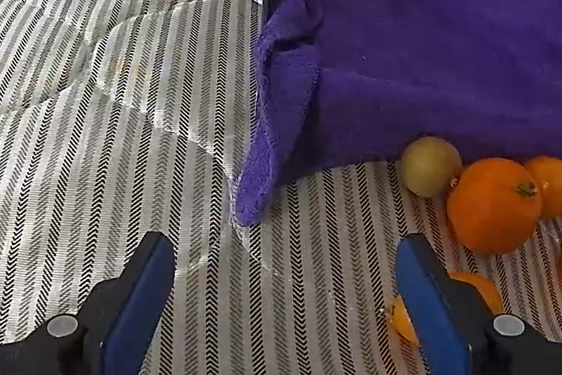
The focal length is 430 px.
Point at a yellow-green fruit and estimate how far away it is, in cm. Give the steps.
Pixel: (430, 163)
Edge pixels: (409, 190), (447, 142)
Apparent size = sqrt((447 - 409)^2 + (190 - 142)^2) = 61 px
Real size ≈ 2.6 cm
Depth = focal length * real size / apparent size = 430 * 2.6 / 61 = 18.3 cm
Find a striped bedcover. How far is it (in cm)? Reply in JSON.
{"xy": [13, 128], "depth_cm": 16.6}
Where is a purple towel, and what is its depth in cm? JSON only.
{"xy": [473, 52], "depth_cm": 24.4}
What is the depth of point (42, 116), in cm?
17.2
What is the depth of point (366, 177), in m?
0.187
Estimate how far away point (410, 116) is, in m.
0.173
